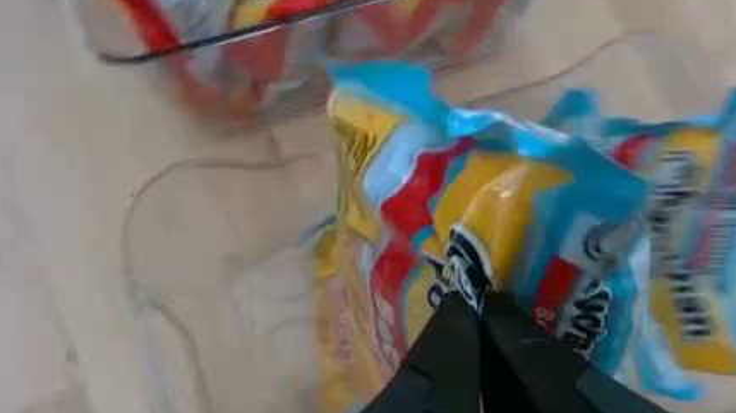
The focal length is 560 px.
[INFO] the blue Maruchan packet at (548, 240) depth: 108 mm
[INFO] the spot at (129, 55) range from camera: 263 mm
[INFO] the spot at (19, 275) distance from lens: 326 mm
